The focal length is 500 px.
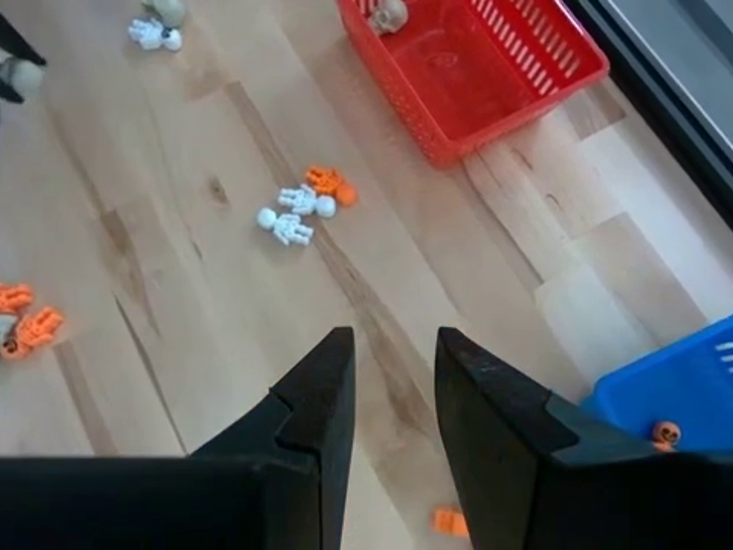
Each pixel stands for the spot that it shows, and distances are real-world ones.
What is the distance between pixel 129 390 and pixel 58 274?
85 mm

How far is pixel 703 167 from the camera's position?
1.039 ft

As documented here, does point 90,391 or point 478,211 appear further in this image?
point 478,211

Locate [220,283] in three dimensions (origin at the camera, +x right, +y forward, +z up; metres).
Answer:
(-0.088, 0.299, -0.005)

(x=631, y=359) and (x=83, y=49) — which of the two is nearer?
(x=631, y=359)

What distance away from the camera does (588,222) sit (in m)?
0.32

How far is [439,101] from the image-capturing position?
33.6 centimetres

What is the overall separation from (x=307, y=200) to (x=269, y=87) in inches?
3.67

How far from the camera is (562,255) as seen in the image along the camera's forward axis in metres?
0.31

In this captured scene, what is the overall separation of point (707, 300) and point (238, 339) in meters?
0.29

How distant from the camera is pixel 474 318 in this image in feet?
0.98

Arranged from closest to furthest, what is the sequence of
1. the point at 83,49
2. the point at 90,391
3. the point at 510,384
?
the point at 510,384, the point at 90,391, the point at 83,49

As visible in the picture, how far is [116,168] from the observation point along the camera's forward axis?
31.6 centimetres

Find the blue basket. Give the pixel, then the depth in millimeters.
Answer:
(727,388), 289 millimeters

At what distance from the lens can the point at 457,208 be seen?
0.32 meters

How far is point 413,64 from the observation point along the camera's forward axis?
34.3 cm

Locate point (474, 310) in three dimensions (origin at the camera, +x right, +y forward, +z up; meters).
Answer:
(0.065, 0.301, -0.022)

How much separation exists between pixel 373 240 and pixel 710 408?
0.22 m
